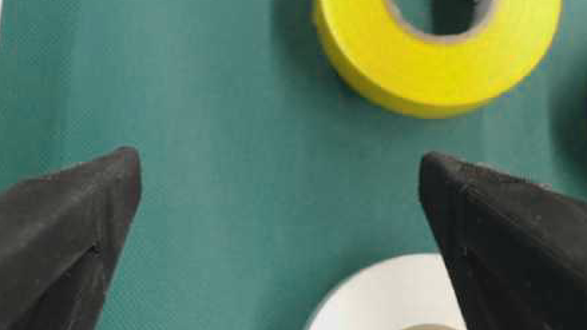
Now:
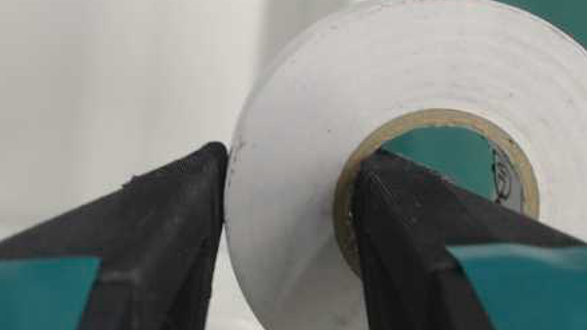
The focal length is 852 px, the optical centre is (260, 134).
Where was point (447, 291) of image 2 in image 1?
on the gripper
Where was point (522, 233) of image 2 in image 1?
on the gripper
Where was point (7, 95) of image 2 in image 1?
out of view
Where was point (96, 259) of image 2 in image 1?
on the gripper
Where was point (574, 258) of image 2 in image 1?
on the gripper
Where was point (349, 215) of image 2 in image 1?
moved
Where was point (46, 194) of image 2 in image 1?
out of view
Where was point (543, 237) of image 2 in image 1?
on the gripper
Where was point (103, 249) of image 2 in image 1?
on the gripper
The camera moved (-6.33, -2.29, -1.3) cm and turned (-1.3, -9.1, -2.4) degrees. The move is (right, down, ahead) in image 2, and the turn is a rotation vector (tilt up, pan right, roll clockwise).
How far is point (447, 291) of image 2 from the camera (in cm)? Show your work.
Match in image 1: it moves with the camera, so can't triangulate
Depth ~ 8.3 cm
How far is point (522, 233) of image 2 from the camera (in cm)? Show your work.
Match in image 1: it moves with the camera, so can't triangulate
Depth ~ 9.7 cm
